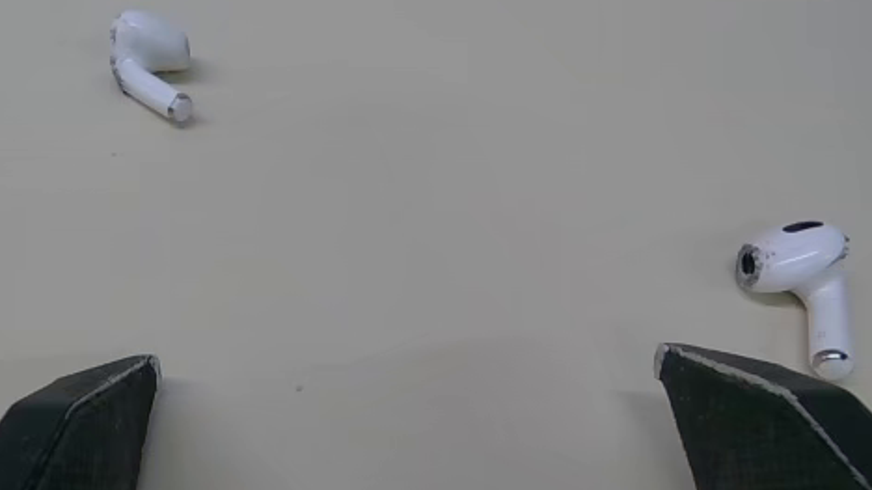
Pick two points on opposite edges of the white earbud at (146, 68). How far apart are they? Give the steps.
Physical size ≈ 1.5 cm
Opposite edges: (112, 68), (187, 68)
Apparent size = 187 - 112 = 75 px
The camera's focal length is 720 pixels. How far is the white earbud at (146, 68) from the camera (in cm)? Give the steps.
Distance = focal length * physical size / apparent size = 720 * 1.5 / 75 = 14.4 cm
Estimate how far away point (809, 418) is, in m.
0.070
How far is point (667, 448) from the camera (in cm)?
10.6
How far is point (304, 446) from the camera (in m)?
0.101
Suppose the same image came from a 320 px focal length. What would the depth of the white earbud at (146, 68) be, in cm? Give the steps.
Distance = focal length * physical size / apparent size = 320 * 1.5 / 75 = 6.4 cm
